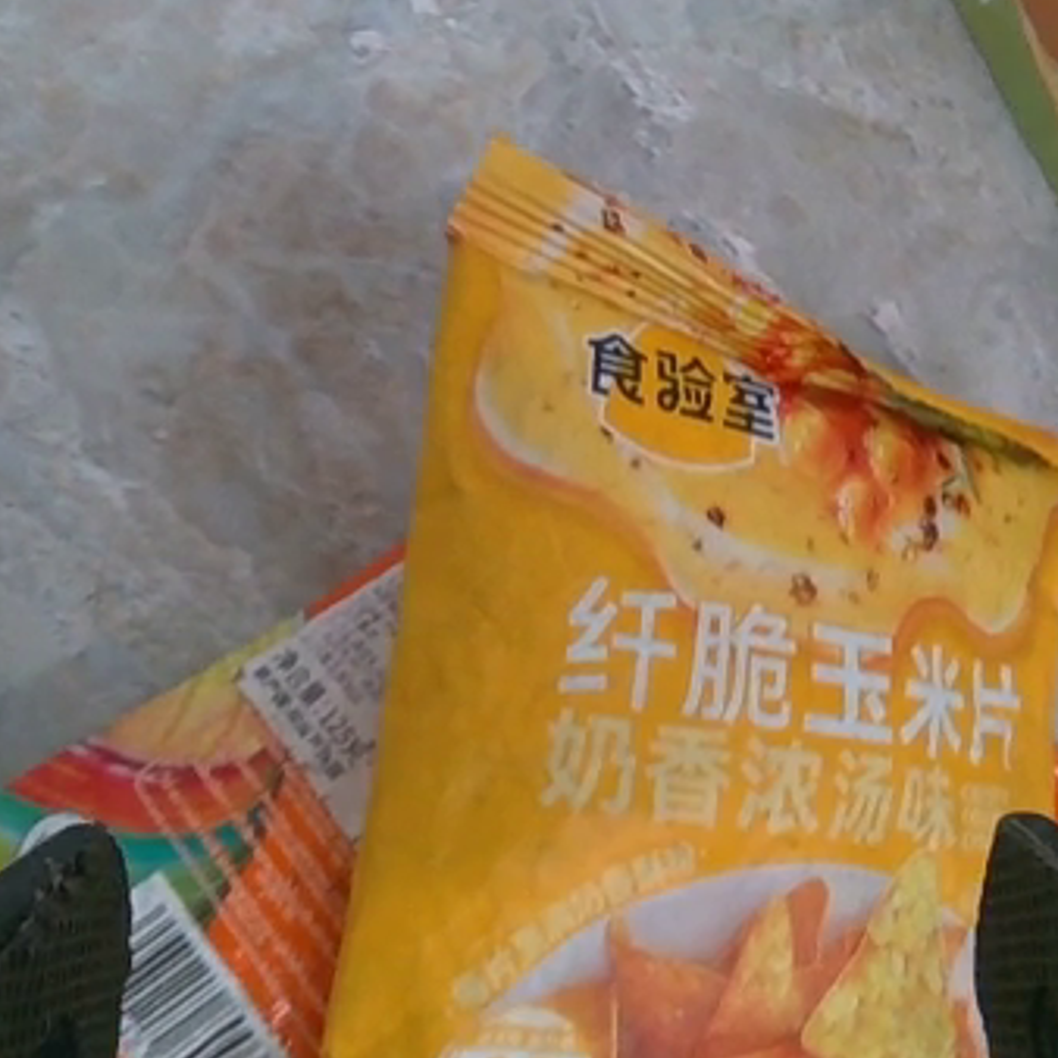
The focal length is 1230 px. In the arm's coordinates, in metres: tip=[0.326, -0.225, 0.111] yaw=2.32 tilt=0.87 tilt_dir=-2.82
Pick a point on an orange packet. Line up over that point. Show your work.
Orange packet: at (214, 868)
Where the gripper would land: (297, 861)
Error right in the picture ~ -0.011 m
Error up in the picture ~ -0.001 m
Picture right, in the arm's axes = (cos(yaw), sin(yaw)) = (cos(2.32), sin(2.32)) = (-0.681, 0.732)
Picture up, in the arm's axes = (-sin(yaw), cos(yaw)) = (-0.732, -0.681)
Move = error right * picture right + error up * picture up = -0.011 * (-0.681, 0.732) + (-0.001) * (-0.732, -0.681) = (0.008, -0.007) m
Target = tip + move = (0.326, -0.225) + (0.008, -0.007) = (0.334, -0.232) m
Length of the move = sqrt(0.008**2 + (-0.007)**2) = 0.011 m
Lined up already (within 0.02 m)? 0.011 < 0.02, so yes
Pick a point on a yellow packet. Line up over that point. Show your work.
Yellow packet: at (730, 708)
Where the gripper would land: (297, 861)
Error right in the picture ~ 0.052 m
Error up in the picture ~ 0.019 m
Picture right, in the arm's axes = (cos(yaw), sin(yaw)) = (cos(2.32), sin(2.32)) = (-0.681, 0.732)
Picture up, in the arm's axes = (-sin(yaw), cos(yaw)) = (-0.732, -0.681)
Move = error right * picture right + error up * picture up = 0.052 * (-0.681, 0.732) + 0.019 * (-0.732, -0.681) = (-0.049, 0.025) m
Target = tip + move = (0.326, -0.225) + (-0.049, 0.025) = (0.277, -0.200) m
Length of the move = sqrt((-0.049)**2 + 0.025**2) = 0.055 m
Lined up already (within 0.02 m)? 0.055 >= 0.02, so no
